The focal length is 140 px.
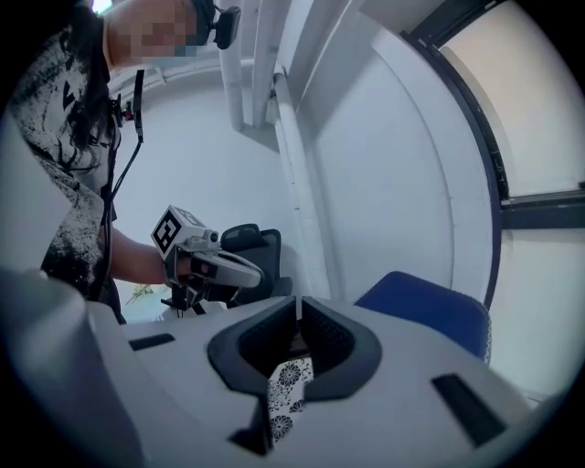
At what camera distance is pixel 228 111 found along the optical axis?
1.078 meters

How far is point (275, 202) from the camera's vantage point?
47.67 inches

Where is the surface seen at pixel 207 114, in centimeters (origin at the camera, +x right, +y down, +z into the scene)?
(-90.5, -117.9, 102.3)

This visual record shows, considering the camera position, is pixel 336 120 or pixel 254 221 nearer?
pixel 336 120

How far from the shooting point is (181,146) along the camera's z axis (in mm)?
973

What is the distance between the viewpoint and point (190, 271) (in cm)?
17.0

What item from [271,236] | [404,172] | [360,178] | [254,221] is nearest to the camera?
[404,172]

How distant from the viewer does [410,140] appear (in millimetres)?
308

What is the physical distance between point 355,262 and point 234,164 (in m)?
1.233

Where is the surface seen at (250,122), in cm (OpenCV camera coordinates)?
(-43.4, -104.4, 111.8)

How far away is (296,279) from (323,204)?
29.19 inches

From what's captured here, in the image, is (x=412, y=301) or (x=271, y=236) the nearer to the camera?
(x=412, y=301)

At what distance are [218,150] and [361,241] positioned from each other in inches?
53.97

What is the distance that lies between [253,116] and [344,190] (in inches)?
42.31

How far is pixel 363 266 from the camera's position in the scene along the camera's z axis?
0.685m

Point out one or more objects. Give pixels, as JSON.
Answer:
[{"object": "cushion", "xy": [286, 388]}]

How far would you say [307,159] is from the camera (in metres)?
1.035

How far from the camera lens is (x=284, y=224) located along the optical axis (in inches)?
48.56
